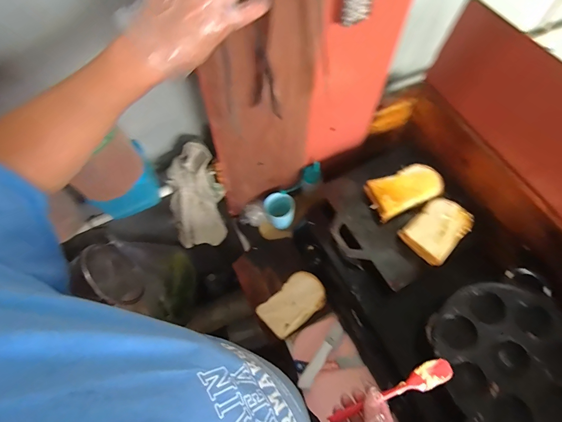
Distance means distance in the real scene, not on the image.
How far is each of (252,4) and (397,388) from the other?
55.5 centimetres

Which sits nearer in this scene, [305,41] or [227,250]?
[305,41]

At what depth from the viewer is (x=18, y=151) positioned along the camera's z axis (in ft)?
1.200

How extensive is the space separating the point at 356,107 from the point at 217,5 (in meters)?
0.477

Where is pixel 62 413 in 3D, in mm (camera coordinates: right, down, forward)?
(-132, 122, 198)

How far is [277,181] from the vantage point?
880mm

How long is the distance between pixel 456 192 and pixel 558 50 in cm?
161.8

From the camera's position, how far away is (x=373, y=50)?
0.635 meters

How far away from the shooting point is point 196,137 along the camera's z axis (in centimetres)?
80.7

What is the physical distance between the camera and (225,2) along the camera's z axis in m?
0.350

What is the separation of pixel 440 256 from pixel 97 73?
667mm

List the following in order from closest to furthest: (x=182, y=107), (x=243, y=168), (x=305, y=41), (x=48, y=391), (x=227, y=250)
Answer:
1. (x=48, y=391)
2. (x=305, y=41)
3. (x=182, y=107)
4. (x=243, y=168)
5. (x=227, y=250)

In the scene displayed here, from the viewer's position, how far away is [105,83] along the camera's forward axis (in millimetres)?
353

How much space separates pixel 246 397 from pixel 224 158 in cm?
51.0

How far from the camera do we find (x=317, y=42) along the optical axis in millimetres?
557

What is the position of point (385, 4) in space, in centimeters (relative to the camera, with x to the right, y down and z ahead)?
(17.8, -35.0, 55.5)

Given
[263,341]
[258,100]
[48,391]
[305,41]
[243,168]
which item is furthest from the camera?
[263,341]

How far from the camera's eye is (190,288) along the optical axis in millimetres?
1112

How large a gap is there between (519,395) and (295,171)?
64.3cm

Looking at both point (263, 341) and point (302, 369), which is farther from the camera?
point (263, 341)

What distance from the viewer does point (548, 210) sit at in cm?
65.9

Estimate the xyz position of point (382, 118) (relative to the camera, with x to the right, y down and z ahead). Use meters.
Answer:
(0.265, -0.241, 0.852)
